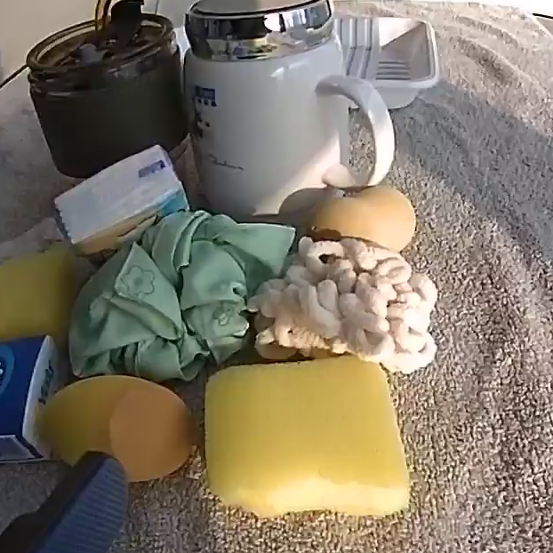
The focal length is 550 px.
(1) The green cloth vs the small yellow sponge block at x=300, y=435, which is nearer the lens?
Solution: the small yellow sponge block
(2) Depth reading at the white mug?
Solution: 244 mm
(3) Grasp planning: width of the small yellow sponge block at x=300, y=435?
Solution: 65 mm
